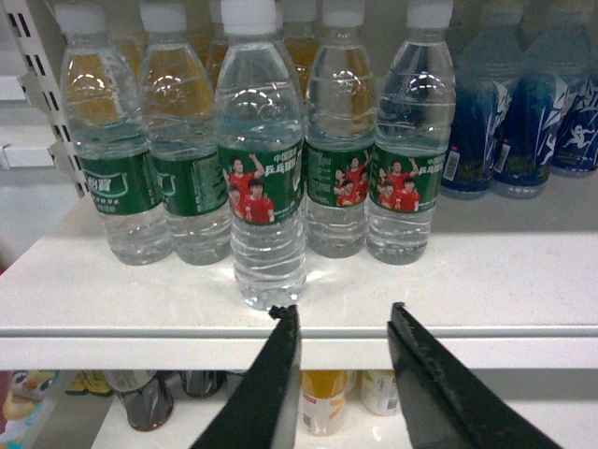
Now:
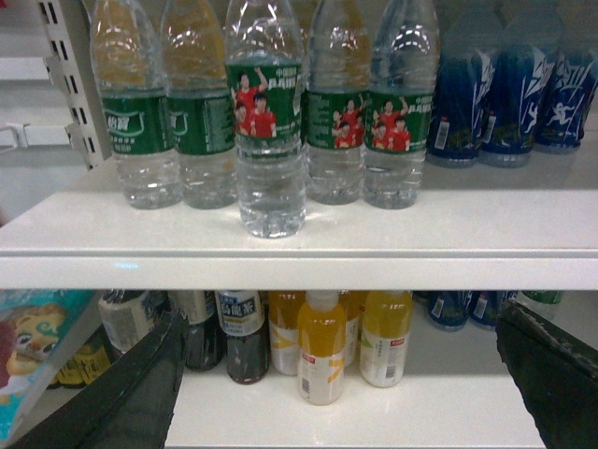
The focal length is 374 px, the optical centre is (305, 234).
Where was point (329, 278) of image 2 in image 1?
[331, 357]
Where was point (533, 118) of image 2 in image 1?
[550, 149]
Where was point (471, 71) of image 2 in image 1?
[486, 102]
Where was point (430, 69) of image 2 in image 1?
[444, 124]
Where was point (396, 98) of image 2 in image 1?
[405, 159]
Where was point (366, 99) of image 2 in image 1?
[372, 153]
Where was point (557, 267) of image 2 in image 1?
[573, 345]
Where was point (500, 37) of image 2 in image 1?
[520, 65]
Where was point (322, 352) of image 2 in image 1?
[323, 393]
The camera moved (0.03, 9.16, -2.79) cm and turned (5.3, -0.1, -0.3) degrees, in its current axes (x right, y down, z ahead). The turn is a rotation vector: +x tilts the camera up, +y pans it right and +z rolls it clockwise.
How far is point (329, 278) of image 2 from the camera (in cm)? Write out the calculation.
Match in image 1: (331, 357)
Lens distortion: small
Corrected for the turn = (331, 357) rotated by (-5.3, 0.1, 0.3) degrees = (332, 397)
Shift in y = 397 - 278 = 119 px
Pixels from centre = 397 - 234 = 163 px
Depth = (focal length * move down - pixels from centre * move ahead) / shift = (374 * 9.16 - 163 * (-2.79)) / 119 = (3425.84 - (-454.77)) / 119 = 3880.61 / 119 = 32.6 cm
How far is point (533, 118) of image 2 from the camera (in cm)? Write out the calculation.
Match in image 1: (550, 149)
Lens distortion: small
Corrected for the turn = (550, 149) rotated by (-5.3, 0.1, 0.3) degrees = (547, 186)
Shift in y = 186 - 118 = 68 px
Pixels from centre = 186 - 234 = -48 px
Depth = (focal length * move down - pixels from centre * move ahead) / shift = (374 * 9.16 - (-48) * (-2.79)) / 68 = (3425.84 - 133.92) / 68 = 3291.92 / 68 = 48.4 cm
